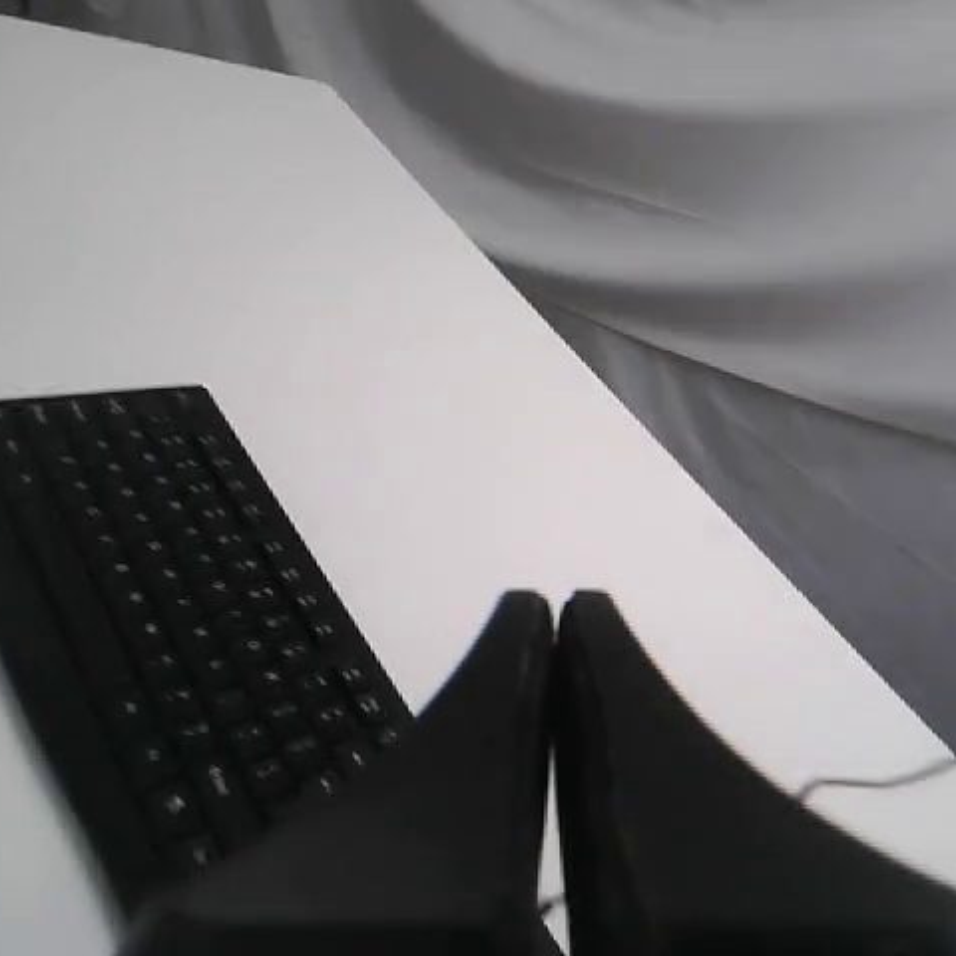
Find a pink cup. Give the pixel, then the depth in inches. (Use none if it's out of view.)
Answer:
none
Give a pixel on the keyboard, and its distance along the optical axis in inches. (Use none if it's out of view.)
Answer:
146,596, 17.8 in
